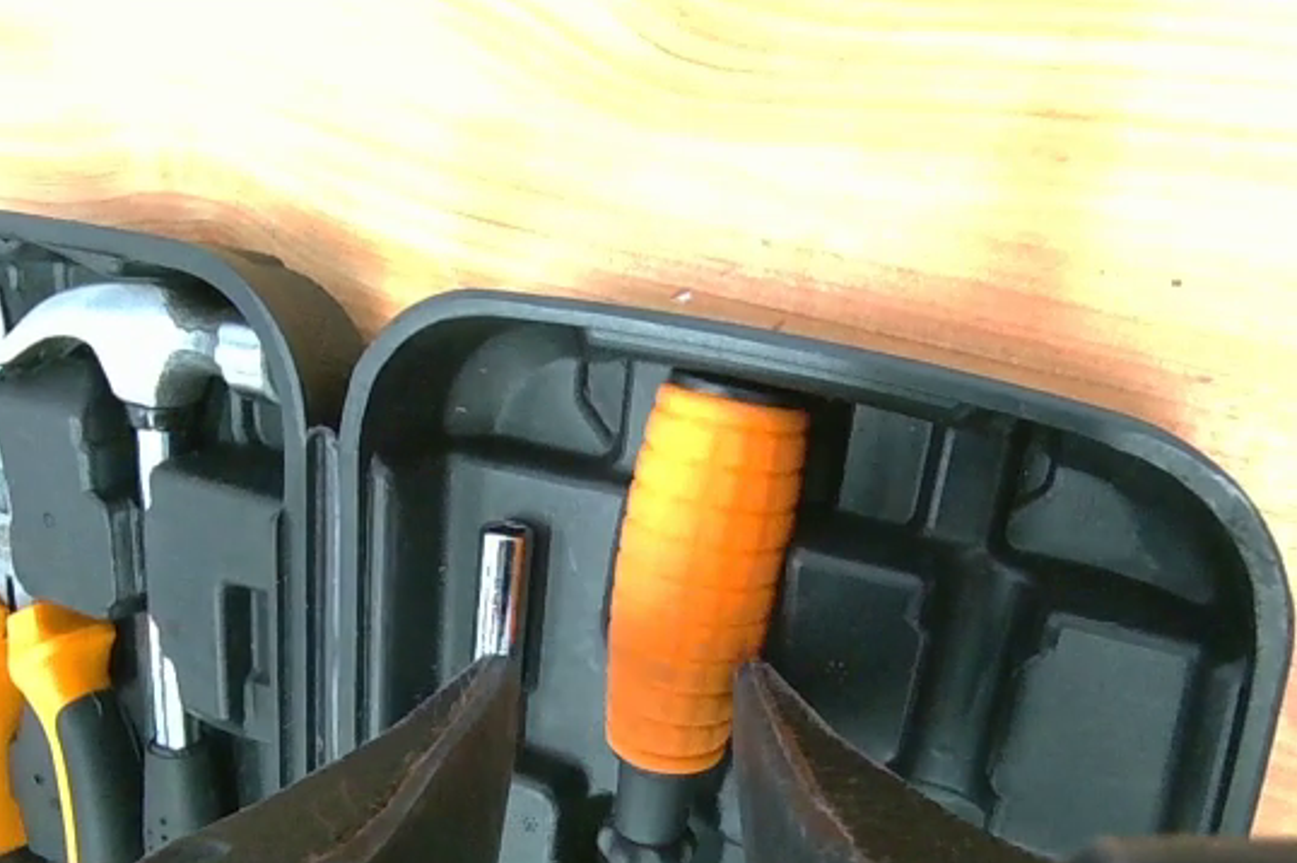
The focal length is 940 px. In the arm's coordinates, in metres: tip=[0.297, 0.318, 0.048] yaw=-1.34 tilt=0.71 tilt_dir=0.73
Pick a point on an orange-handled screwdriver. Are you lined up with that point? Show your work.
Orange-handled screwdriver: at (722, 459)
Going straight down, the gripper lands at: (626, 680)
Gap right in the picture ~ 0.015 m
Gap up in the picture ~ 0.037 m
Picture right, in the arm's axes = (cos(yaw), sin(yaw)) = (cos(-1.34), sin(-1.34)) = (0.229, -0.973)
Picture up, in the arm's axes = (-sin(yaw), cos(yaw)) = (0.973, 0.229)
Move = gap right * picture right + gap up * picture up = 0.015 * (0.229, -0.973) + 0.037 * (0.973, 0.229) = (0.039, -0.006) m
Target = tip + move = (0.297, 0.318) + (0.039, -0.006) = (0.336, 0.312) m
Distance to move = sqrt(0.039**2 + (-0.006)**2) = 0.039 m
Lined up (within 0.02 m)? 0.039 >= 0.02, so no
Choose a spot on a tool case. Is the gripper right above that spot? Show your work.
Tool case: at (1037, 603)
Going straight down, the gripper lands at: (626, 680)
Gap right in the picture ~ 0.059 m
Gap up in the picture ~ 0.017 m
Picture right, in the arm's axes = (cos(yaw), sin(yaw)) = (cos(-1.34), sin(-1.34)) = (0.229, -0.973)
Picture up, in the arm's axes = (-sin(yaw), cos(yaw)) = (0.973, 0.229)
Move = gap right * picture right + gap up * picture up = 0.059 * (0.229, -0.973) + 0.017 * (0.973, 0.229) = (0.030, -0.054) m
Target = tip + move = (0.297, 0.318) + (0.030, -0.054) = (0.327, 0.264) m
Distance to move = sqrt(0.030**2 + (-0.054)**2) = 0.062 m
Lined up (within 0.02 m)? 0.062 >= 0.02, so no
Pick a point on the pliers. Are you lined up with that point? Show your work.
Pliers: at (39, 652)
Going straight down, the gripper lands at: (626, 680)
Gap right in the picture ~ -0.153 m
Gap up in the picture ~ -0.018 m (measured parallel to the ground, though from here the point appears above the landing spot)
Picture right, in the arm's axes = (cos(yaw), sin(yaw)) = (cos(-1.34), sin(-1.34)) = (0.229, -0.973)
Picture up, in the arm's axes = (-sin(yaw), cos(yaw)) = (0.973, 0.229)
Move = gap right * picture right + gap up * picture up = -0.153 * (0.229, -0.973) + (-0.018) * (0.973, 0.229) = (-0.053, 0.145) m
Target = tip + move = (0.297, 0.318) + (-0.053, 0.145) = (0.244, 0.463) m
Distance to move = sqrt((-0.053)**2 + 0.145**2) = 0.154 m
Lined up (within 0.02 m)? 0.154 >= 0.02, so no
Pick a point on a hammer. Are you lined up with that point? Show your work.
Hammer: at (165, 343)
Going straight down, the gripper lands at: (626, 680)
Gap right in the picture ~ -0.101 m
Gap up in the picture ~ 0.051 m
Picture right, in the arm's axes = (cos(yaw), sin(yaw)) = (cos(-1.34), sin(-1.34)) = (0.229, -0.973)
Picture up, in the arm's axes = (-sin(yaw), cos(yaw)) = (0.973, 0.229)
Move = gap right * picture right + gap up * picture up = -0.101 * (0.229, -0.973) + 0.051 * (0.973, 0.229) = (0.026, 0.110) m
Target = tip + move = (0.297, 0.318) + (0.026, 0.110) = (0.323, 0.428) m
Distance to move = sqrt(0.026**2 + 0.110**2) = 0.113 m
Lined up (within 0.02 m)? 0.113 >= 0.02, so no
